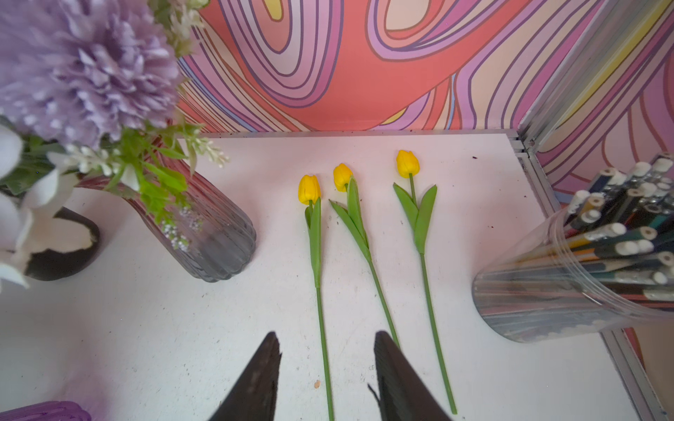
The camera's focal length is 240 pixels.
Operator: From this vantage point, how far off is the surface at (449, 242)?
Robot: roughly 33.9 centimeters
Operator: How far into the scene is the surface at (525, 154), counting from the camera?
Robot: roughly 43.1 centimeters
Operator: Of the two, the surface at (86, 169) and the surface at (532, 392), which one is farther back?
Robot: the surface at (532, 392)
Operator: Farther one, the surface at (511, 66) or the surface at (530, 372)?
Robot: the surface at (511, 66)
Operator: Estimate the distance from the camera to the surface at (355, 237).
Robot: roughly 34.7 centimeters
